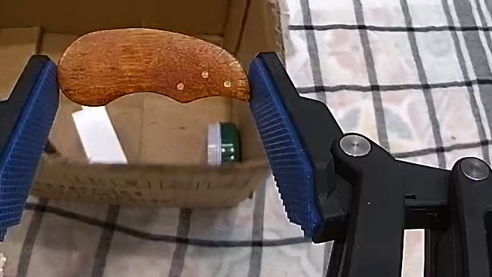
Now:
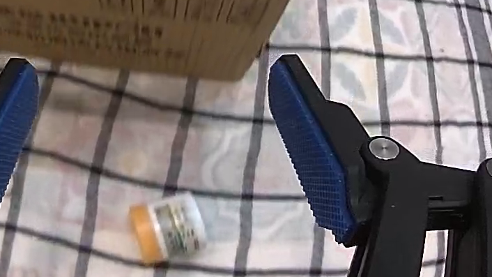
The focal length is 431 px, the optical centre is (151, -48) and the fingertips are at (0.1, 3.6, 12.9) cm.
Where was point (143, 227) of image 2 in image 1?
out of view
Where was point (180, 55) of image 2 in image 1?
[171, 184]
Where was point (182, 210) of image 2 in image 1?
out of view
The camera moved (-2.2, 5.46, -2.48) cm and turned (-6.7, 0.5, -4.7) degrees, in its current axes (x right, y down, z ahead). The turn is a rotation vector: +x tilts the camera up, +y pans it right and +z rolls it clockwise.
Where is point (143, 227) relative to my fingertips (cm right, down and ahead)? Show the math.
In image 1: out of view, so can't triangulate
Depth by eye ≈ 21.2 cm
Right of the camera ≈ -0.5 cm
Down from the camera ≈ 15.8 cm
Offset = (right, down, depth) - fingertips = (-0.5, 15.8, 21.2) - (0.1, 3.6, 12.9) = (-0.6, 12.2, 8.3) cm
Between the fingers? no
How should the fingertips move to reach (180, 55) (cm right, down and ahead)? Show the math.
In image 1: (171, 184)
Lens distortion: too large to triangulate
Depth by eye ≈ 26.5 cm
Right of the camera ≈ 1.8 cm
Down from the camera ≈ 6.5 cm
Offset = (right, down, depth) - fingertips = (1.8, 6.5, 26.5) - (0.1, 3.6, 12.9) = (1.7, 2.9, 13.6) cm
Between the fingers? no
